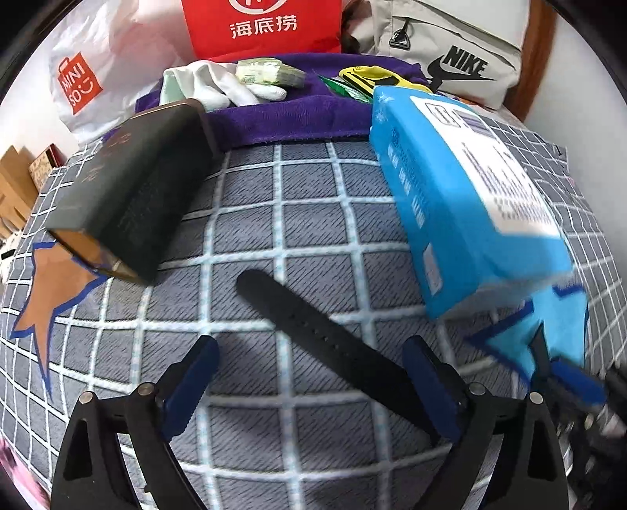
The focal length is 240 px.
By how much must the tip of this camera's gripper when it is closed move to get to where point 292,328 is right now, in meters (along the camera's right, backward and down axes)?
(-0.008, 0.015, -0.008)

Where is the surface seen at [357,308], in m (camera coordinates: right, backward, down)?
(0.024, -0.119, 0.018)

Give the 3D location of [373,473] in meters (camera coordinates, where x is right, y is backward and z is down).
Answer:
(0.030, -0.082, 0.095)

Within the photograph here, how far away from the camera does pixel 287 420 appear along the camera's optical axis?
95 millimetres

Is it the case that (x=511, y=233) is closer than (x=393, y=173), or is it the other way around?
(x=511, y=233)

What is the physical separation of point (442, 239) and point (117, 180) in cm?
15.7

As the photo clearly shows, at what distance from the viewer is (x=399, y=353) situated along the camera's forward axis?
10.8cm

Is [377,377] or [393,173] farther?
[393,173]

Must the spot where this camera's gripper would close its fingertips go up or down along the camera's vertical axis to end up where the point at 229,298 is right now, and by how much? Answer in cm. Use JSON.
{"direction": "up", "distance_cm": 2.1}

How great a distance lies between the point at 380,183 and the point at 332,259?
0.243 ft

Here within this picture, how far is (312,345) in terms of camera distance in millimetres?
112

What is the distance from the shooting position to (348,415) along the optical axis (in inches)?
3.78

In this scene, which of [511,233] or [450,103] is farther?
[450,103]

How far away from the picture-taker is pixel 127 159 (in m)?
0.091

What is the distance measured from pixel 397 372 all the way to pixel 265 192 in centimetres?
13.6

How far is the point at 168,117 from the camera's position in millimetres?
111

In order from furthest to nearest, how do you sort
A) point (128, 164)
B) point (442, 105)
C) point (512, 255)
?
point (442, 105), point (128, 164), point (512, 255)

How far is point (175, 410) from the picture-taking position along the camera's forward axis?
0.062m

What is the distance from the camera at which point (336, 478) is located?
0.082m

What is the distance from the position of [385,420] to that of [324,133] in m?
0.200

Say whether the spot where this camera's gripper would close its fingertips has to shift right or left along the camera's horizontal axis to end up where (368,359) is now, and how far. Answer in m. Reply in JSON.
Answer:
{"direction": "right", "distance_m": 0.028}

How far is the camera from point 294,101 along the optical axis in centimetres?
15.3

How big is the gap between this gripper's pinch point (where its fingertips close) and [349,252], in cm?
5.1

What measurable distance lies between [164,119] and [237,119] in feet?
0.203

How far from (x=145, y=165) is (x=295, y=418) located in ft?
0.489

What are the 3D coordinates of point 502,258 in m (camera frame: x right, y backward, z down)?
(0.073, -0.069, -0.005)

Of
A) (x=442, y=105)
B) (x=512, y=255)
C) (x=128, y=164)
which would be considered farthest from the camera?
(x=442, y=105)
